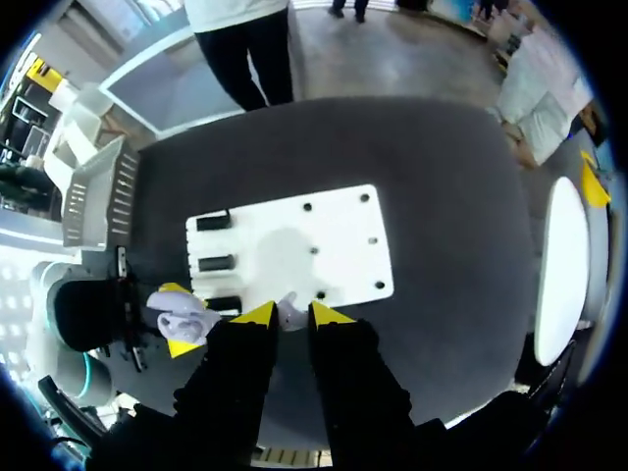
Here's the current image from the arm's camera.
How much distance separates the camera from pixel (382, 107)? around 29.6 cm
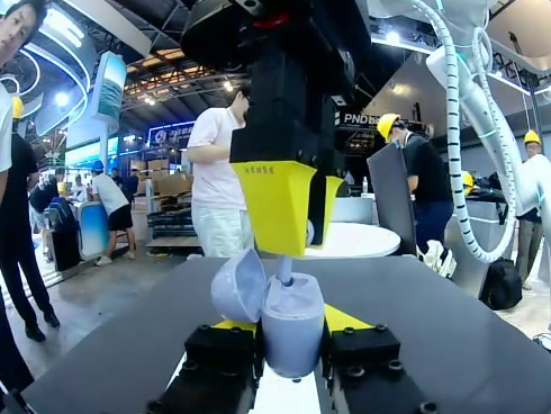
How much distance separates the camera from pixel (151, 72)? around 448.9 cm
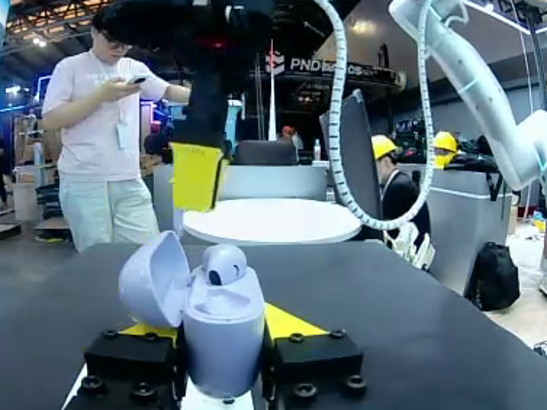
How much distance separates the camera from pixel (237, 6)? around 14.1 cm
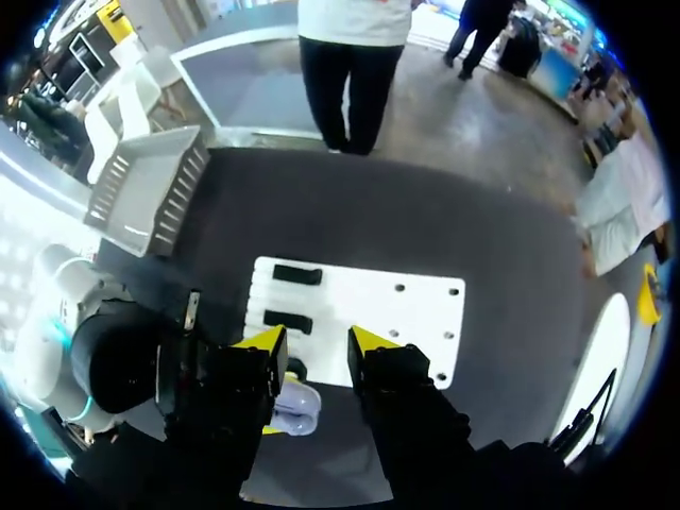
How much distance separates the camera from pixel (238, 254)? around 31.2 cm
